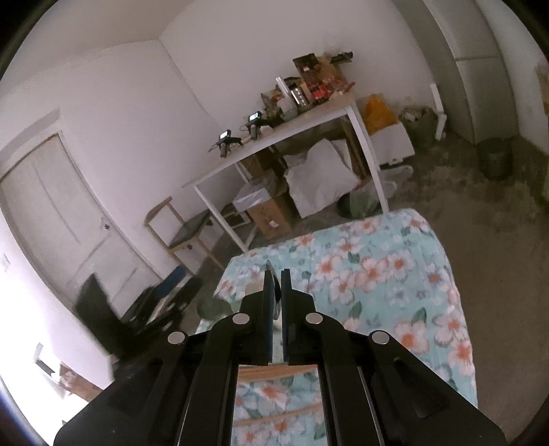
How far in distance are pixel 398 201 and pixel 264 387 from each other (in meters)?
1.29

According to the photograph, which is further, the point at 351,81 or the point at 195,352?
the point at 351,81

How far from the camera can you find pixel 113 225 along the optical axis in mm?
1400

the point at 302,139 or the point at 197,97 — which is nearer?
the point at 302,139

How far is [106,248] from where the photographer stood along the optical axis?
1323 mm

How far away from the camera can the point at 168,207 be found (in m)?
1.68

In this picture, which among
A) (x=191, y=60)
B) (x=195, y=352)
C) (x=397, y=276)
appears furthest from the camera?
(x=191, y=60)

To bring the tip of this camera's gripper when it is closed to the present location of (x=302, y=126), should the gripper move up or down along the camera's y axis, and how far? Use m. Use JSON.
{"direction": "up", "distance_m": 0.507}

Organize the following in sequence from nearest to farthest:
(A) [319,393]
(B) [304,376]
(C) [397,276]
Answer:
(A) [319,393], (B) [304,376], (C) [397,276]

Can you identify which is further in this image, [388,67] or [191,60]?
[191,60]

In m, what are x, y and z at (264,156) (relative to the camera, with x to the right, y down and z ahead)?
(-0.158, -0.687, 1.982)

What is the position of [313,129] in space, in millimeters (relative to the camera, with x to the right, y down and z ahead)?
(293, -871, 1751)

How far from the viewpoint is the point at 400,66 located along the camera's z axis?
1.30 meters

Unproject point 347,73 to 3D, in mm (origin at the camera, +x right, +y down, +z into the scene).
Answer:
(623, -1429, 1522)

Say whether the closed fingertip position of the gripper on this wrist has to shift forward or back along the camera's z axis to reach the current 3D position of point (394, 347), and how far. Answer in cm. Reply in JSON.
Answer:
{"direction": "back", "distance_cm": 7.2}

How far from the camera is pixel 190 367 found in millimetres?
59

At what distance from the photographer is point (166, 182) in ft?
5.73

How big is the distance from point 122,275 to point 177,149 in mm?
1328

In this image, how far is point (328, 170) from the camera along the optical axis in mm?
1484

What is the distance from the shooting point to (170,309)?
19.7 centimetres

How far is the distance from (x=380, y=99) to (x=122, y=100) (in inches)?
95.15

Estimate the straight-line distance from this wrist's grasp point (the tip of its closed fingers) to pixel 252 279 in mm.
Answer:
417

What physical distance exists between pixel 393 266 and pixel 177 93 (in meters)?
2.68

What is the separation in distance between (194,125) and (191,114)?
15.8 cm

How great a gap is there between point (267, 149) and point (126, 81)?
1790 millimetres

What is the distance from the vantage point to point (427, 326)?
8.90 inches

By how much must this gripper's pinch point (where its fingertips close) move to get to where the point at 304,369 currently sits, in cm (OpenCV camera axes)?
(3.6, 18.7, 14.9)
